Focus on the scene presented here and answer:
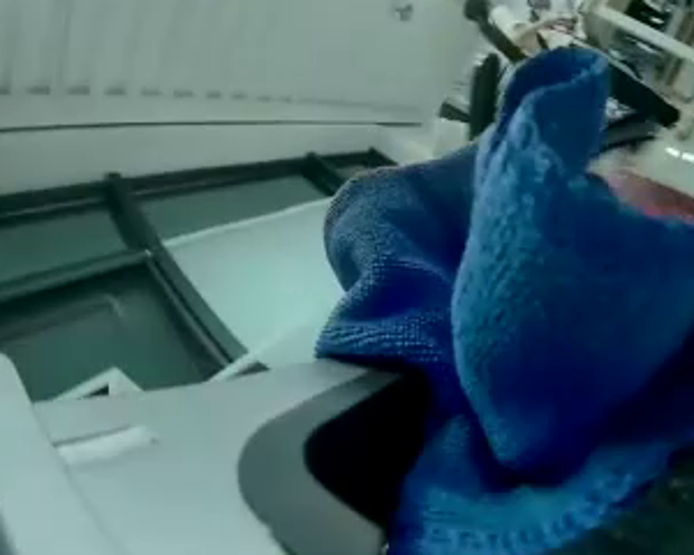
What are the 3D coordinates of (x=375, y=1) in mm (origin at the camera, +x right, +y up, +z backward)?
(65, 2378, -2536)

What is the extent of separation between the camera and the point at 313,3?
7.397ft

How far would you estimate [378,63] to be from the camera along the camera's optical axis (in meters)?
3.15

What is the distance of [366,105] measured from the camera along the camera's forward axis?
3.48 metres

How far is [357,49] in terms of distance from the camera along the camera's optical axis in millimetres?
2846

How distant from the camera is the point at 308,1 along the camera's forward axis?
2219 millimetres

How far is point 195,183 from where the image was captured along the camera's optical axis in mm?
2494

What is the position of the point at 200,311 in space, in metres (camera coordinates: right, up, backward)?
(-0.614, -0.153, -1.591)

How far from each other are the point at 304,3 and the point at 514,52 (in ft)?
5.78

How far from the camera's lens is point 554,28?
1167 millimetres

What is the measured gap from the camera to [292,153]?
9.916ft

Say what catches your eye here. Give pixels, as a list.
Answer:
- cloth (567,278)
